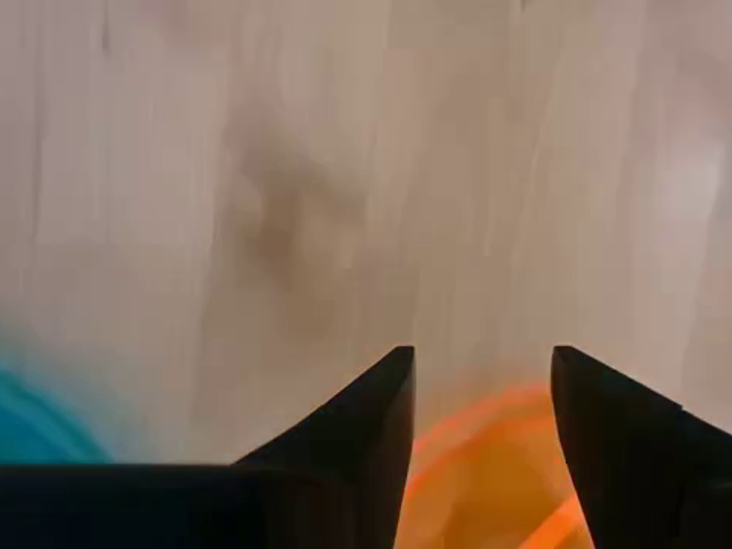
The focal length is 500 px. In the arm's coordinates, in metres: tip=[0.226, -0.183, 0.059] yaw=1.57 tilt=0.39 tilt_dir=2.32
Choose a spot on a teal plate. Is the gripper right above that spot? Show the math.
Teal plate: at (5, 420)
Where the gripper would land: (409, 317)
Offset right in the picture ≈ -0.121 m
Offset up in the picture ≈ -0.025 m
Picture right, in the arm's axes = (cos(yaw), sin(yaw)) = (cos(1.57), sin(1.57)) = (0.001, 1.000)
Picture up, in the arm's axes = (-sin(yaw), cos(yaw)) = (-1.000, 0.001)
Move = offset right × picture right + offset up × picture up = -0.121 × (0.001, 1.000) + (-0.025) × (-1.000, 0.001) = (0.025, -0.121) m
New position = tip + move = (0.226, -0.183) + (0.025, -0.121) = (0.251, -0.304) m
Length of the move = √(0.025² + (-0.121)²) = 0.124 m
Lined up (within 0.02 m)? 0.124 ≥ 0.02, so no
